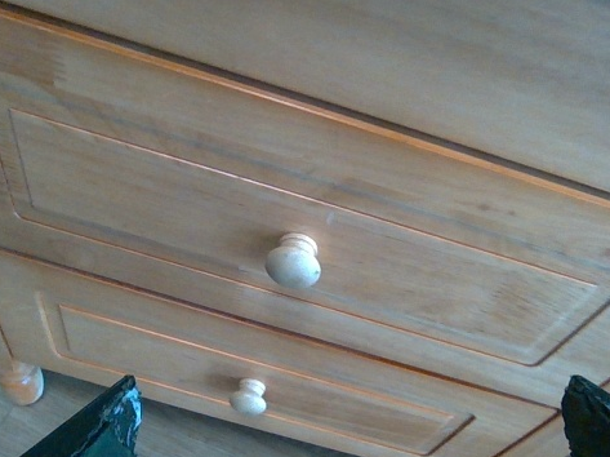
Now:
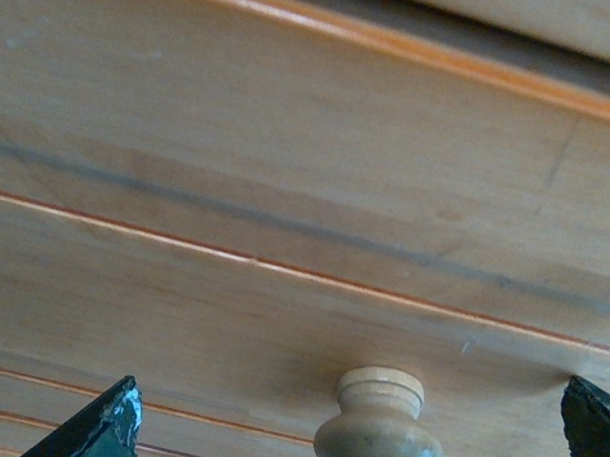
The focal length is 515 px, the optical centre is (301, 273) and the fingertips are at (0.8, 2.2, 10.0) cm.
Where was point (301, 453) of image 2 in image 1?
[267, 300]
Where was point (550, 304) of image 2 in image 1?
[355, 197]
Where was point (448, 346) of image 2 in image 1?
[321, 220]
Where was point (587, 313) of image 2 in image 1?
[370, 201]
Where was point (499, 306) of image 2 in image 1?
[337, 198]
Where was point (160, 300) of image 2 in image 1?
[202, 197]
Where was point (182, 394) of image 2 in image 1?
[206, 256]
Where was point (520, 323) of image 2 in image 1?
[347, 206]
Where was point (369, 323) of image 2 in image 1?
[287, 208]
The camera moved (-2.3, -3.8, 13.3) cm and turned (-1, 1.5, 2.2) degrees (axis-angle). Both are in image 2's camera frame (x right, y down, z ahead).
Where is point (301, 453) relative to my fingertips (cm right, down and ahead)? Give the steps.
Match in image 1: (267, 300)
Lens distortion: small
Corrected for the turn = (267, 300) rotated by (1, -1.5, -2.2) degrees = (254, 293)
Shift in y = 293 - 453 = -160 px
Pixels from centre = 293 - 273 = 20 px
Depth = (focal length · move down - pixels from centre · move ahead) / shift = (515 · (-3.8) - 20 · 13.3) / (-160) = (-1957 - 266) / (-160) = -2223 / (-160) = 13.9 cm
Right of the camera = (x - centre x) · depth / focal length = (301 - 301) · 13.9 / 515 = 0.0 cm
Down from the camera = (y - centre y) · depth / focal length = (453 - 273) · 13.9 / 515 = 4.9 cm
From the fingertips = (right, down, depth) - fingertips = (0.0, 4.9, 13.9) - (0.8, 2.2, 10.0) = (-0.8, 2.7, 3.9) cm
Between the fingers? no
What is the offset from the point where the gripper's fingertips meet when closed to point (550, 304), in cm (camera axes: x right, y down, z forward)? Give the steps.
Match in image 1: (355, 197)
Lens distortion: small
Corrected for the turn = (355, 197) rotated by (1, -1.5, -2.2) degrees = (338, 186)
Shift in x = 338 - 550 = -212 px
Pixels from centre = 338 - 301 = 37 px
Depth = (focal length · move right - pixels from centre · move ahead) / shift = (515 · (-2.3) - 37 · 13.3) / (-212) = (-1184.5 - 492.1) / (-212) = -1676.6 / (-212) = 7.9 cm
Right of the camera = (x - centre x) · depth / focal length = (550 - 301) · 7.9 / 515 = 3.8 cm
Down from the camera = (y - centre y) · depth / focal length = (304 - 273) · 7.9 / 515 = 0.5 cm
From the fingertips = (right, down, depth) - fingertips = (3.8, 0.5, 7.9) - (0.8, 2.2, 10.0) = (3.0, -1.7, -2.1) cm
Between the fingers? no
